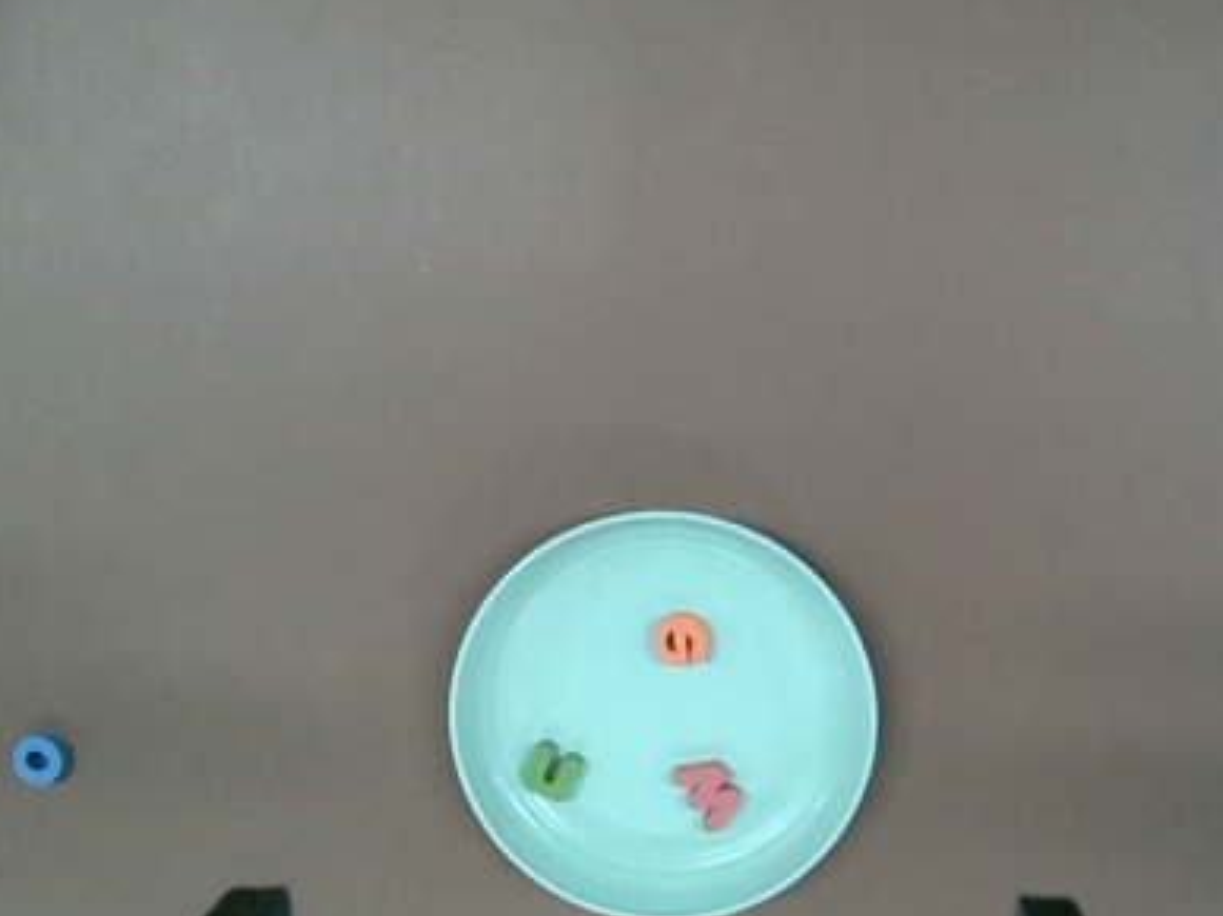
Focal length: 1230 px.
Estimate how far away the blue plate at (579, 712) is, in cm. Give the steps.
Physical size ≈ 19.9 cm
Edges: (450, 717), (876, 717)
Size in the image = 876 - 450 = 426 px
Distance from the camera = focal length · physical size / size in the image = 1230 · 19.9 / 426 = 57.5 cm
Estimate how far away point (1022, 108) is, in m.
0.55
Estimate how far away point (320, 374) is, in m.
0.57
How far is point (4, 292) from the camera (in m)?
0.58
